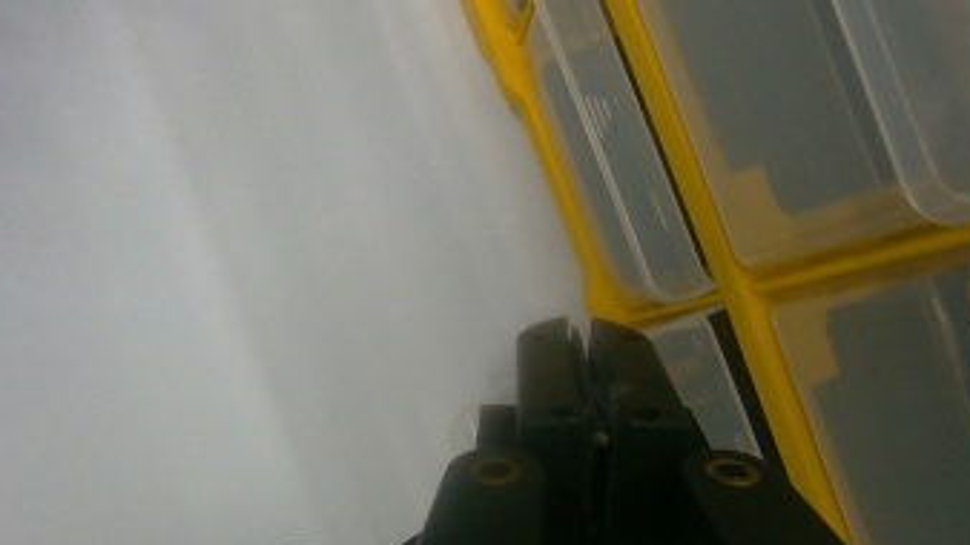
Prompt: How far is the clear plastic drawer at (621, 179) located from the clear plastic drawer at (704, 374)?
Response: 6.4 centimetres.

